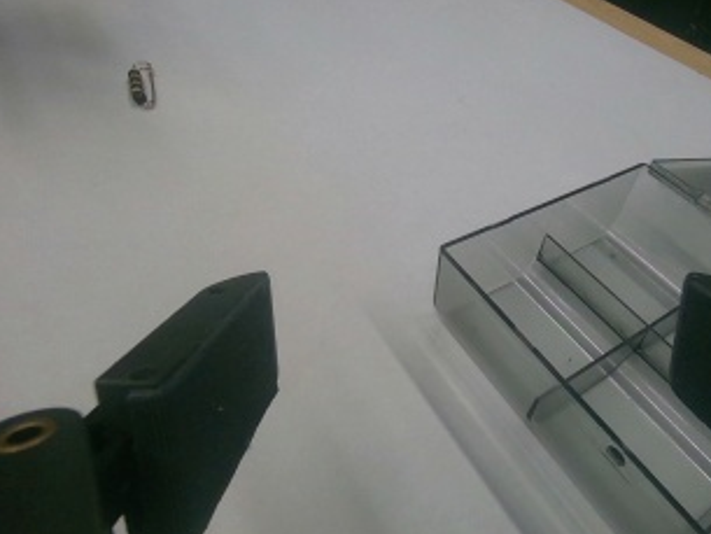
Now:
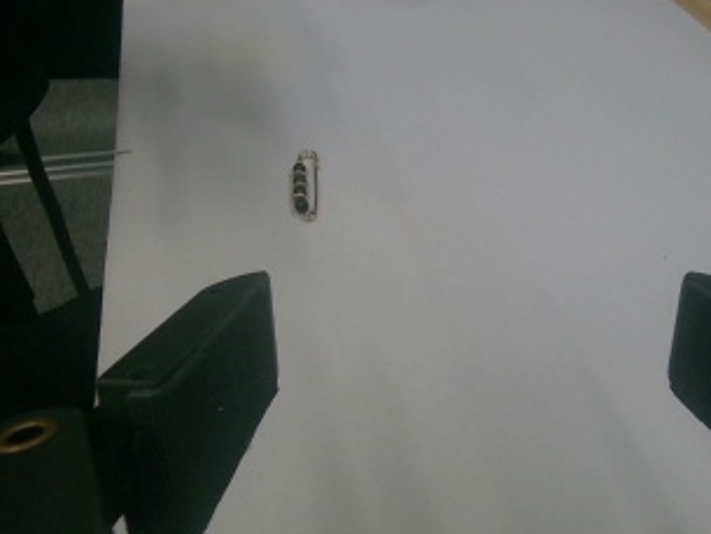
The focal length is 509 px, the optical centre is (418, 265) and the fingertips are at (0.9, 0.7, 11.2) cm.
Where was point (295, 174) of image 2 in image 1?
[130, 77]
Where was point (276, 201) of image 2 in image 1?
[116, 100]
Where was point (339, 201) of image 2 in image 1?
[177, 93]
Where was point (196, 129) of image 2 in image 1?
[29, 59]
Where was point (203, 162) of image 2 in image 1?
[40, 81]
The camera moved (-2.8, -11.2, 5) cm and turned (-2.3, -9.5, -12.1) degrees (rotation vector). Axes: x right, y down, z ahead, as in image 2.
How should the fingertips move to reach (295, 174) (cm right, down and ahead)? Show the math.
Match in image 1: (130, 77)
Lens distortion: small
Without the rotation = (130, 77) rotated by (2.3, 9.5, 12.1) degrees = (272, 22)
Shift in y = 22 - 174 = -152 px
Pixels from centre = 22 - 265 = -243 px
Depth = (focal length * move down - pixels from centre * move ahead) / shift = (509 * (-11.2) - (-243) * 5) / (-152) = (-5700.8 - (-1215)) / (-152) = -4485.8 / (-152) = 29.5 cm
Right of the camera = (x - centre x) * depth / focal length = (295 - 418) * 29.5 / 509 = -7.1 cm
Down from the camera = (y - centre y) * depth / focal length = (174 - 265) * 29.5 / 509 = -5.3 cm
Offset = (right, down, depth) - fingertips = (-7.1, -5.3, 29.5) - (0.9, 0.7, 11.2) = (-8.0, -6.0, 18.3) cm
Between the fingers? no
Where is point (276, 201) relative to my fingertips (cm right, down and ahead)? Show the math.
Match in image 1: (116, 100)
Lens distortion: small
Without the rotation = (116, 100) rotated by (2.3, 9.5, 12.1) degrees = (256, 42)
Shift in y = 42 - 201 = -159 px
Pixels from centre = 42 - 265 = -223 px
Depth = (focal length * move down - pixels from centre * move ahead) / shift = (509 * (-11.2) - (-223) * 5) / (-159) = (-5700.8 - (-1115)) / (-159) = -4585.8 / (-159) = 28.8 cm
Right of the camera = (x - centre x) * depth / focal length = (276 - 418) * 28.8 / 509 = -8.0 cm
Down from the camera = (y - centre y) * depth / focal length = (201 - 265) * 28.8 / 509 = -3.6 cm
Offset = (right, down, depth) - fingertips = (-8.0, -3.6, 28.8) - (0.9, 0.7, 11.2) = (-8.9, -4.3, 17.6) cm
Between the fingers? no
